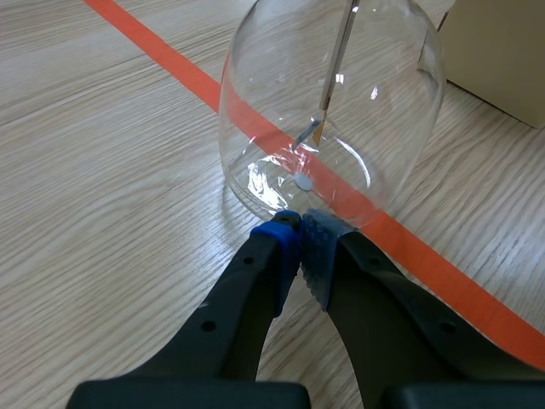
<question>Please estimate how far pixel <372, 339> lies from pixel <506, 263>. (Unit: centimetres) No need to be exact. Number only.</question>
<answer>12</answer>
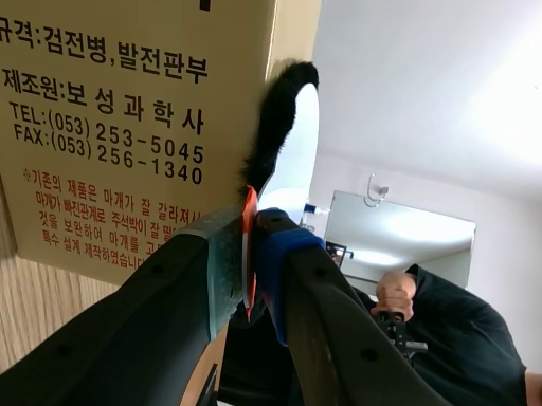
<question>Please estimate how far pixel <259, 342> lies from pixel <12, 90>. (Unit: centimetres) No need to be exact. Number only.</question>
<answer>80</answer>
